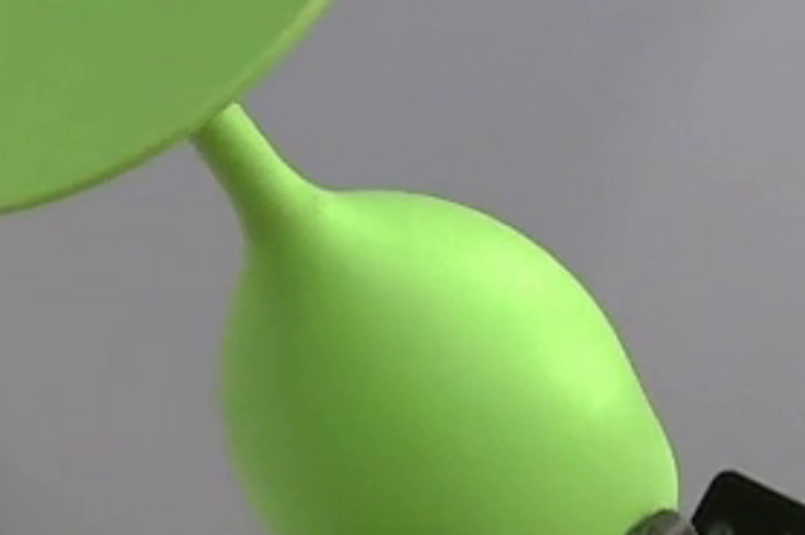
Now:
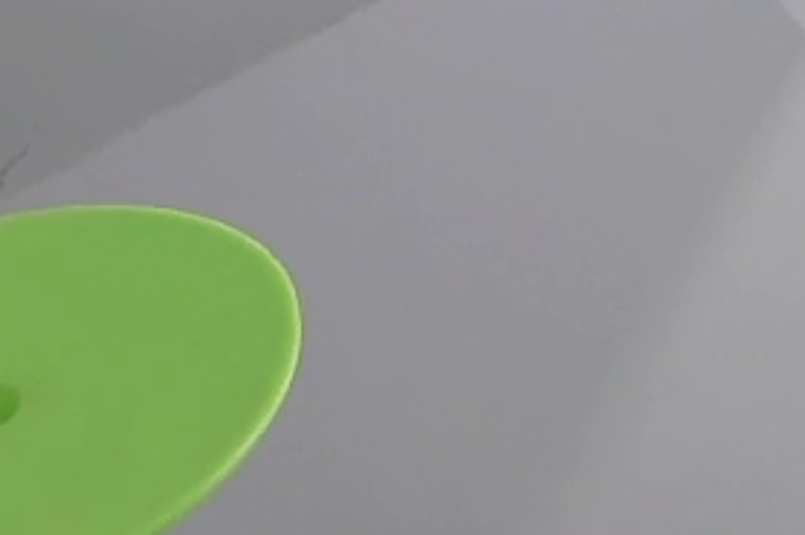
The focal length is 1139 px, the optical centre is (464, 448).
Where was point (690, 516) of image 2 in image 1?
out of view
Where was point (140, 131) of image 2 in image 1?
out of view
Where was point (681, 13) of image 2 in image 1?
out of view
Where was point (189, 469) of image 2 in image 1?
moved
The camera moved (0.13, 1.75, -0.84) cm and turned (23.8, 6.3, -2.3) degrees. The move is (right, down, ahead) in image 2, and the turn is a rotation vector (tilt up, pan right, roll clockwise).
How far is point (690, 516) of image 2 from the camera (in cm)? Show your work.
Match in image 1: out of view, so can't triangulate
Estimated depth ~ 71.5 cm
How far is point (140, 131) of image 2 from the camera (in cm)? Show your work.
Match in image 1: out of view, so can't triangulate
Estimated depth ~ 80.7 cm
